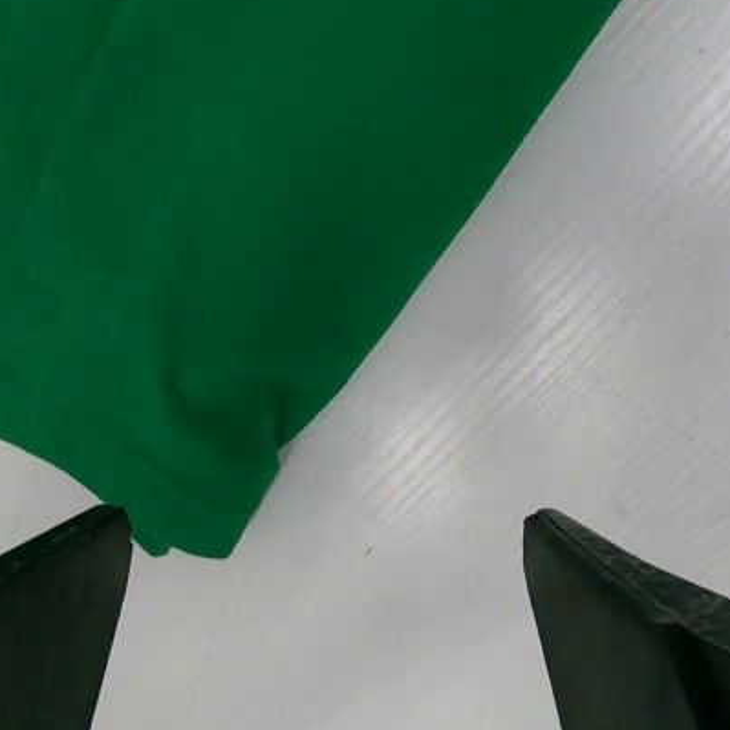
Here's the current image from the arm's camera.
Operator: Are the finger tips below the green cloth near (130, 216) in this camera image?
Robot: Yes
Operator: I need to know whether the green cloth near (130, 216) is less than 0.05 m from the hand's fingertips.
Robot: No
